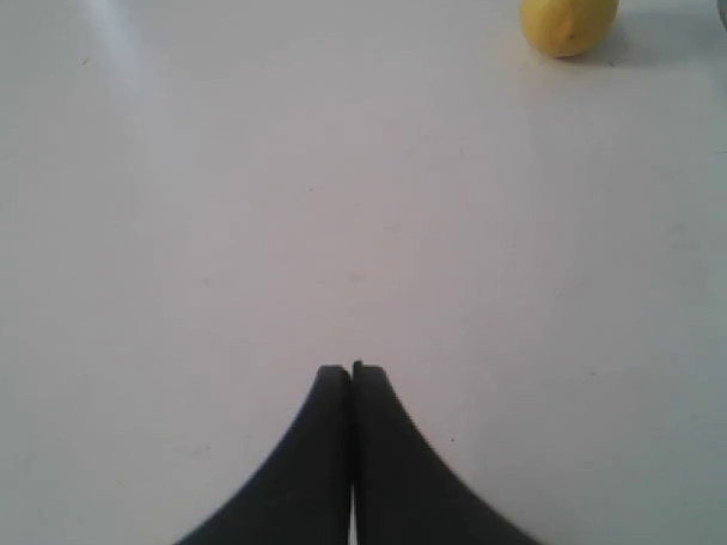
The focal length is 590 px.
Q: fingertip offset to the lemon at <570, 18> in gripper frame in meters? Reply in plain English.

0.13 m to the right, 0.08 m up and 0.26 m forward, gripper frame.

